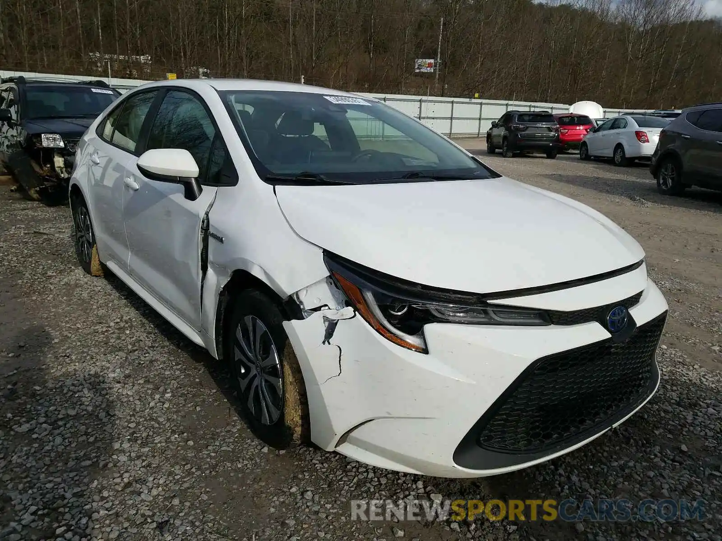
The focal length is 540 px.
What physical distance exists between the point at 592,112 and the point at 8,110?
3562cm

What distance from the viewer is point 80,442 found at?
253cm

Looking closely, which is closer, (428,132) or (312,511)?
(312,511)

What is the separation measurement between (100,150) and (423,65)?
138 feet

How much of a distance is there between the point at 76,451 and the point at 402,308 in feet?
5.66

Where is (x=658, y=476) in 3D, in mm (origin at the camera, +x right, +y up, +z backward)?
(1332, -924, -2400)

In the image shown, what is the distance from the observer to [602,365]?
206 centimetres

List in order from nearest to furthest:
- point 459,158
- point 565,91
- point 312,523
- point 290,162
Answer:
1. point 312,523
2. point 290,162
3. point 459,158
4. point 565,91

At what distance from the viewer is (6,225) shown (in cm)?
670

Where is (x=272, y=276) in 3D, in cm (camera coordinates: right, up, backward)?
(-36, -2, -217)

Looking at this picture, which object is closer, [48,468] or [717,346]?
[48,468]

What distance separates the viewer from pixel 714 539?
206 centimetres

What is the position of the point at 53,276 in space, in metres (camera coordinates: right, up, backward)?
(-2.78, -0.06, -4.85)

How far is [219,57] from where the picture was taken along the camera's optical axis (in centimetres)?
3064

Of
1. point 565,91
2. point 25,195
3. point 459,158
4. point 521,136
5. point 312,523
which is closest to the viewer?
point 312,523

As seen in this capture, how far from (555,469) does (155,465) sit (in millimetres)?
1800

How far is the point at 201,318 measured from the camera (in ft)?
9.11

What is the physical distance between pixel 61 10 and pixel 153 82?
2751 centimetres

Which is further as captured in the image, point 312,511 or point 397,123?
point 397,123

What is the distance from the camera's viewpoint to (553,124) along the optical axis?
18.8 meters

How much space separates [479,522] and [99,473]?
5.32ft

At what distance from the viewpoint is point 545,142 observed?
61.6 feet

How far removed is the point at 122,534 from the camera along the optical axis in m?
2.01
